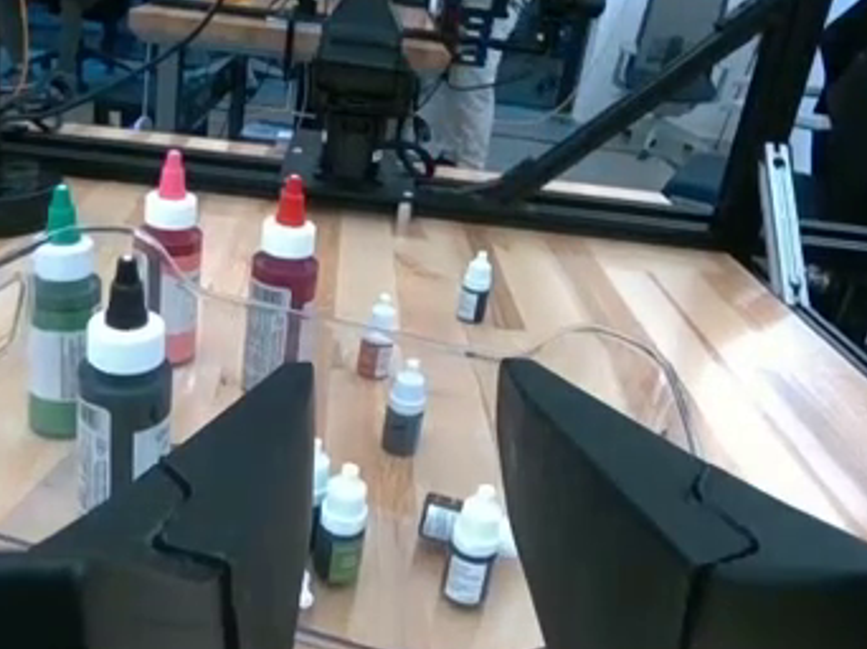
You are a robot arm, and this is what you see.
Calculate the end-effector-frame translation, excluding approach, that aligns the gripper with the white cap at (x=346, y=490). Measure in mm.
left: 8 mm, down: 136 mm
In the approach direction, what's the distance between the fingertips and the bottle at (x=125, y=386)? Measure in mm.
136 mm
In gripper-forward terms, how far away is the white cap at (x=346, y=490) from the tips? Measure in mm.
171 mm
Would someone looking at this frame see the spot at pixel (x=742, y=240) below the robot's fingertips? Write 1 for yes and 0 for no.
0
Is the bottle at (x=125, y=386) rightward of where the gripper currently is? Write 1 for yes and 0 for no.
0
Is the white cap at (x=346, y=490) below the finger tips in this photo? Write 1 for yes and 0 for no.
1
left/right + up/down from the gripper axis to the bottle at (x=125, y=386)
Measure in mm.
left: 79 mm, down: 72 mm
